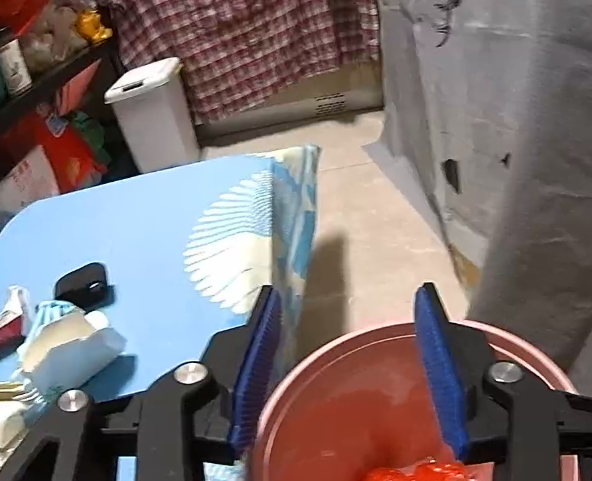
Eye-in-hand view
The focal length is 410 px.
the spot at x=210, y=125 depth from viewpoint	1354 millimetres
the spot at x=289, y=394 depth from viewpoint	315 millimetres
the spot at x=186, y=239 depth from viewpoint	438 millimetres
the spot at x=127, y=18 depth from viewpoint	1044 millimetres
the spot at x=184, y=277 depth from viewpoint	391 millimetres
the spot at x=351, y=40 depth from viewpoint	1126 millimetres
